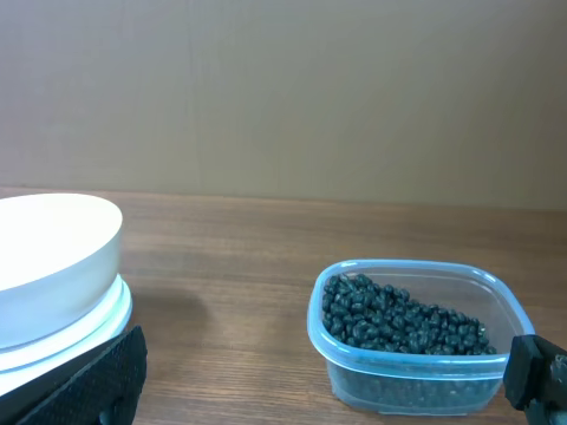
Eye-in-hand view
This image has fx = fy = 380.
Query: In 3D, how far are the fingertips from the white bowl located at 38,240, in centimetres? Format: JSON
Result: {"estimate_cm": 40.3}
